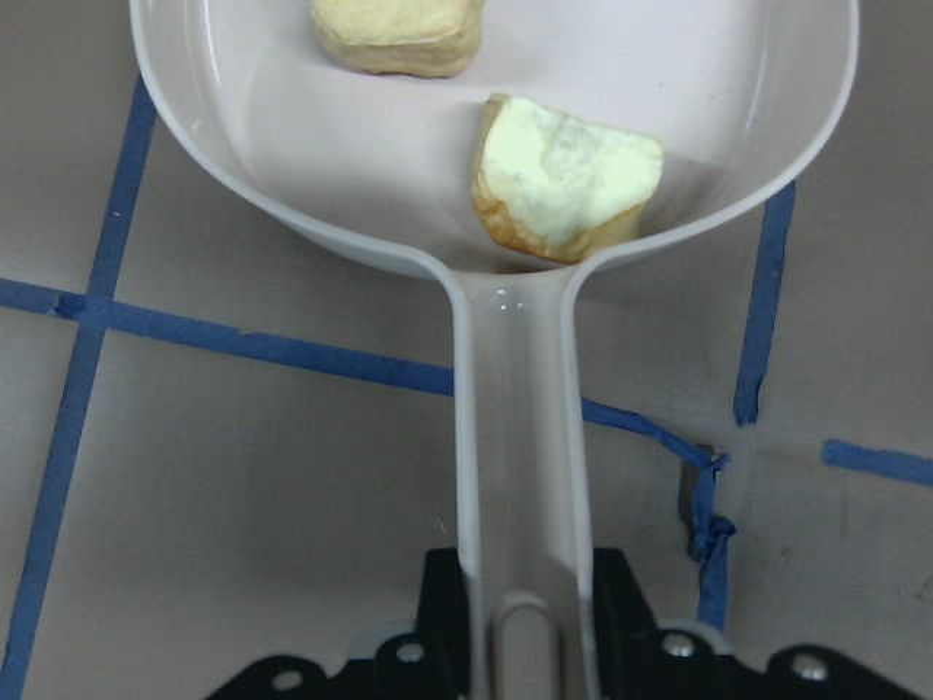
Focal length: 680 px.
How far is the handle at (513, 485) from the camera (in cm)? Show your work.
Real span ≈ 2.8 cm
Endpoints: (458, 488), (586, 483)
Span in the image = √((586 − 458)² + (488 − 483)²) = 128 px
Depth = focal length × real span / span in the image = 680 × 2.8 / 128 = 14.9 cm
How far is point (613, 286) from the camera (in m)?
0.25
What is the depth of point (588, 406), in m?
0.24
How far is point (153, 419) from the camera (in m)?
0.24
